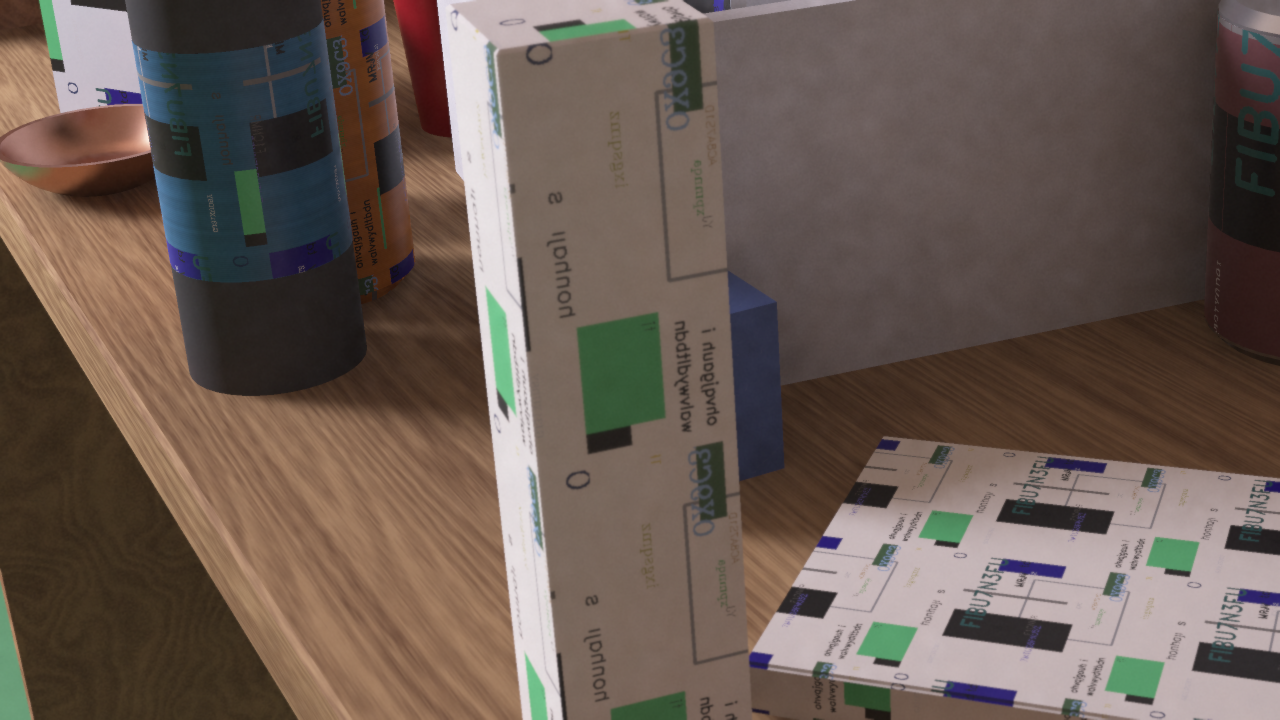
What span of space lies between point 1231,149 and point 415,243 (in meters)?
0.314

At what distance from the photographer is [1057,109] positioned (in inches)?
25.63

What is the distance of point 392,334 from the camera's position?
0.716 m

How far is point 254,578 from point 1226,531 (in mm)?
258

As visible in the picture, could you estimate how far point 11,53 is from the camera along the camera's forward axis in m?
1.103

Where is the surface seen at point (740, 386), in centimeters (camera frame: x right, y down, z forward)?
(2.8, 0.7, 58.8)

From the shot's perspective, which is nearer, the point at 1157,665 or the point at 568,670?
the point at 568,670

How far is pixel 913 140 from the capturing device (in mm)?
639

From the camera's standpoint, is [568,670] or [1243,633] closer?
[568,670]

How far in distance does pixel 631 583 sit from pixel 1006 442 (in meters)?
0.215

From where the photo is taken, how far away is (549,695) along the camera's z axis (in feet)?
1.447

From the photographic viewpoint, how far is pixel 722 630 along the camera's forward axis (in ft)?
1.434

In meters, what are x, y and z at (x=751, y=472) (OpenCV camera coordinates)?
(0.032, 0.033, 0.600)

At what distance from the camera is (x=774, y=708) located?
48.8 centimetres

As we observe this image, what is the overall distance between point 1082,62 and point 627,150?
29.8 cm

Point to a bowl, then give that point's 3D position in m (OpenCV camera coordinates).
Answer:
(81,146), at (-0.246, -0.094, 0.914)

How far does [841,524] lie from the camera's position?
0.544 m

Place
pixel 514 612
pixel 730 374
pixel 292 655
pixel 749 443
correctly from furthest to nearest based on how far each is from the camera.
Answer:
pixel 749 443
pixel 292 655
pixel 514 612
pixel 730 374
